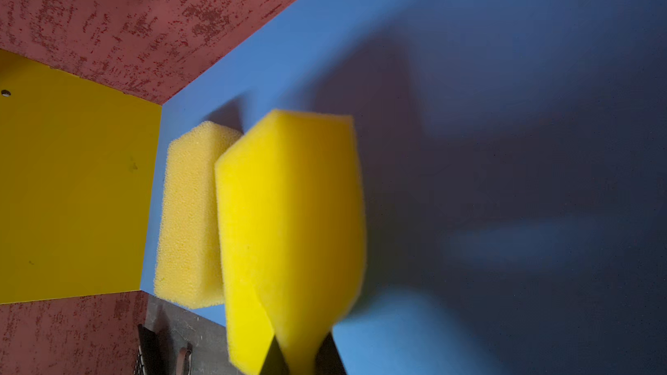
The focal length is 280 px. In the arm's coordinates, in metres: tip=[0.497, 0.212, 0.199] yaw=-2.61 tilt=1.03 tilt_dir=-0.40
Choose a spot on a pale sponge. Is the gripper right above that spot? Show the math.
Pale sponge: pixel (187, 254)
Going straight down, the gripper lands at: (352, 322)
Offset right in the picture ~ -0.104 m
Offset up in the picture ~ 0.030 m
Picture right, in the arm's axes = (cos(yaw), sin(yaw)) = (cos(-2.61), sin(-2.61)) = (-0.862, -0.507)
Picture up, in the arm's axes = (-sin(yaw), cos(yaw)) = (0.507, -0.862)
Move = offset right * picture right + offset up * picture up = -0.104 * (-0.862, -0.507) + 0.030 * (0.507, -0.862) = (0.105, 0.027) m
Goal = tip + move = (0.497, 0.212) + (0.105, 0.027) = (0.602, 0.239) m
Distance to move = sqrt(0.105**2 + 0.027**2) = 0.108 m
Lined up (within 0.02 m)? 0.108 >= 0.02, so no
